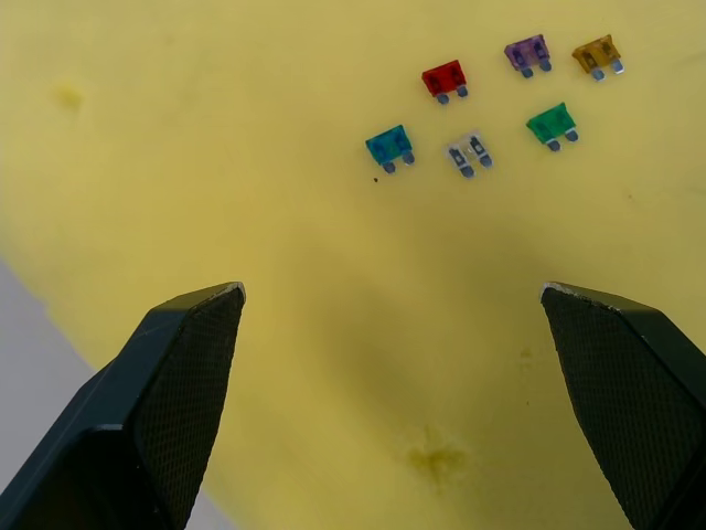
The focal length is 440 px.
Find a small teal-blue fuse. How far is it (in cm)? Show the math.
Position in the image: (388, 146)
Edges: (375, 159), (409, 142)
Apparent size = sqrt((409 - 375)**2 + (159 - 142)**2) = 38 px
Physical size ~ 1.8 cm
Depth = focal length * physical size / apparent size = 440 * 1.8 / 38 = 20.8 cm
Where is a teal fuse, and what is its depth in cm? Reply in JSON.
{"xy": [555, 124], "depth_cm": 19.6}
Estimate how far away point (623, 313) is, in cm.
7.4
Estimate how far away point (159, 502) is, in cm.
6.2
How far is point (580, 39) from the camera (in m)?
0.210
